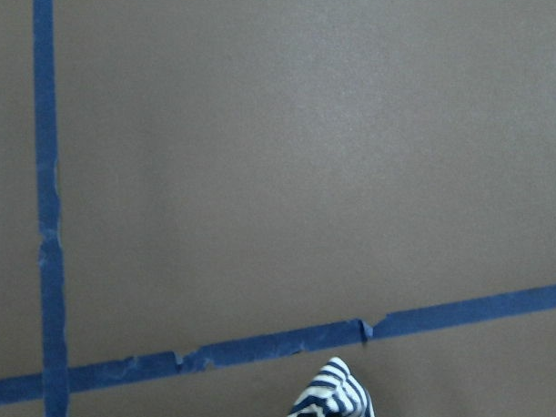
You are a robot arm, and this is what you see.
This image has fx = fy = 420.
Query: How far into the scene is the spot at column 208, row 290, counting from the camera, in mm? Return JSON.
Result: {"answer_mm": 181}
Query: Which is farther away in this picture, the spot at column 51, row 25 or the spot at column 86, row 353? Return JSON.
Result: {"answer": "spot at column 51, row 25"}
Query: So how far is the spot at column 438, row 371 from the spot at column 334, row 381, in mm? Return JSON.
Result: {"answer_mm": 48}
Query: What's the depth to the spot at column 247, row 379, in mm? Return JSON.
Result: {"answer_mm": 172}
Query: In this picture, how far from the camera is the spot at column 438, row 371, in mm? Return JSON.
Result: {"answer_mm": 174}
